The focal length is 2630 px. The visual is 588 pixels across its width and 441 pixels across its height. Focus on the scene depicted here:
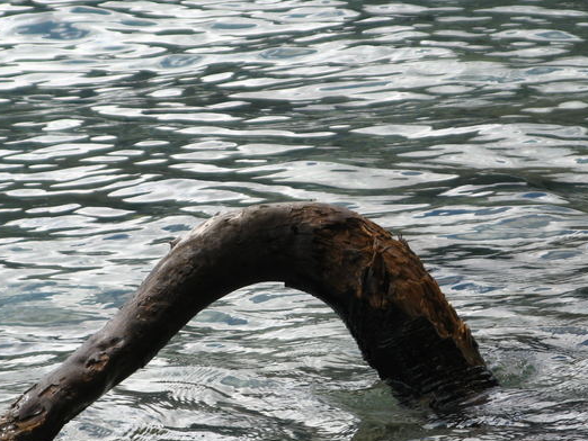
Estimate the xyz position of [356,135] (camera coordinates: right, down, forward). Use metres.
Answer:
(0.45, -0.61, 18.72)

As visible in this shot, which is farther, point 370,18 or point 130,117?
point 370,18

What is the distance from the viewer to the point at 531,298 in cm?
1212

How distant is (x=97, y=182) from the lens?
17103 millimetres

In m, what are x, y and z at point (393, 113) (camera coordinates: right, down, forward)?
(0.75, -0.81, 19.78)

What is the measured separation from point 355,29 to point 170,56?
1.99 meters

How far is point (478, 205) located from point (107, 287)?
2926 millimetres

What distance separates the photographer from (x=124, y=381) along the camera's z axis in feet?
34.9

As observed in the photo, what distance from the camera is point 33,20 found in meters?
27.1

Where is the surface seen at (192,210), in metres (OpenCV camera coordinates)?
(-0.61, -0.06, 15.61)

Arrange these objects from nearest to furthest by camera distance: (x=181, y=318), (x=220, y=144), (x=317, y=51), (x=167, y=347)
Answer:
(x=181, y=318)
(x=167, y=347)
(x=220, y=144)
(x=317, y=51)

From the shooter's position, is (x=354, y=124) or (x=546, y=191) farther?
(x=354, y=124)

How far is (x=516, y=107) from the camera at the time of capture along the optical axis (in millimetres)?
19429

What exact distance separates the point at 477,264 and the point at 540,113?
5.91m

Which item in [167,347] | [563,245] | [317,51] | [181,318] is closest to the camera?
[181,318]

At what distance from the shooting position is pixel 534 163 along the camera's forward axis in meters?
16.8

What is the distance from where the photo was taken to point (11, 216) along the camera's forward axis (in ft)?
51.7

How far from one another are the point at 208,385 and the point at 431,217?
4.72 metres

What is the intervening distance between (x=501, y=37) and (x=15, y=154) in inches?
262

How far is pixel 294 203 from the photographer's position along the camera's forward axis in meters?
9.09

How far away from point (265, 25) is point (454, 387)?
1739cm

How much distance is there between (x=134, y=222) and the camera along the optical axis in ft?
50.5

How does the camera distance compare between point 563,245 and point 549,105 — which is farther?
point 549,105
